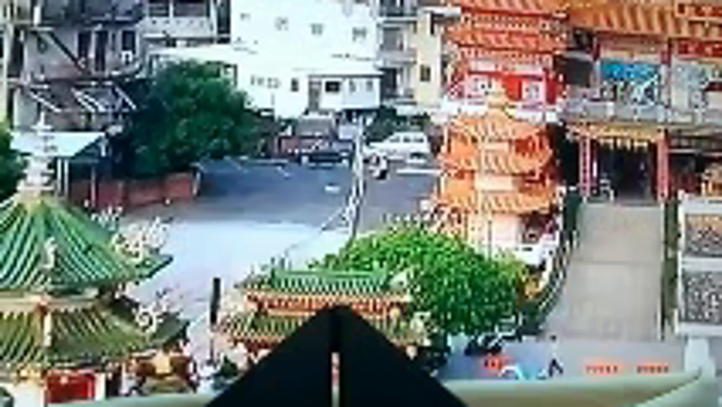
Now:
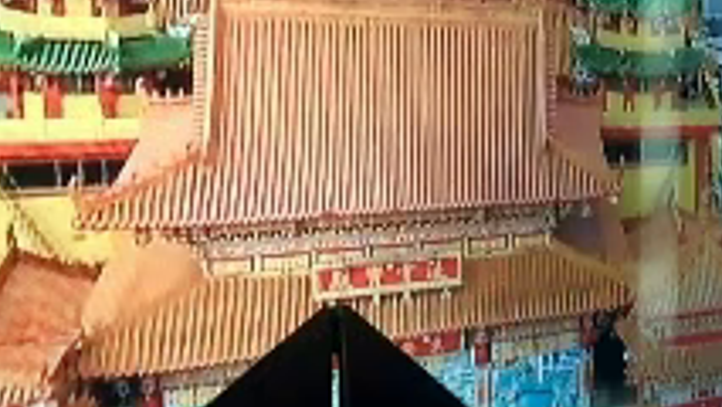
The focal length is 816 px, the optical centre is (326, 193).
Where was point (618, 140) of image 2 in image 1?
out of view
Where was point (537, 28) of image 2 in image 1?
out of view
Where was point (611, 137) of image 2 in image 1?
out of view
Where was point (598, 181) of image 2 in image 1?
out of view
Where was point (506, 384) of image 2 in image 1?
out of view
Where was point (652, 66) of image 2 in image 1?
out of view
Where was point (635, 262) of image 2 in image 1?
out of view
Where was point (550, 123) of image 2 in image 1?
out of view
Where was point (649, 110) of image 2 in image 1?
out of view
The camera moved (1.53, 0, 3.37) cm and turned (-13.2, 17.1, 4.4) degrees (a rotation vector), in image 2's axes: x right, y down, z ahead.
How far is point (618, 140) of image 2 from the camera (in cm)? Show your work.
In image 1: out of view, so can't triangulate
Depth by eye ≈ 22.4 cm
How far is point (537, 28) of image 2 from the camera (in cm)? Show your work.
In image 1: out of view, so can't triangulate
Depth by eye ≈ 21.2 cm
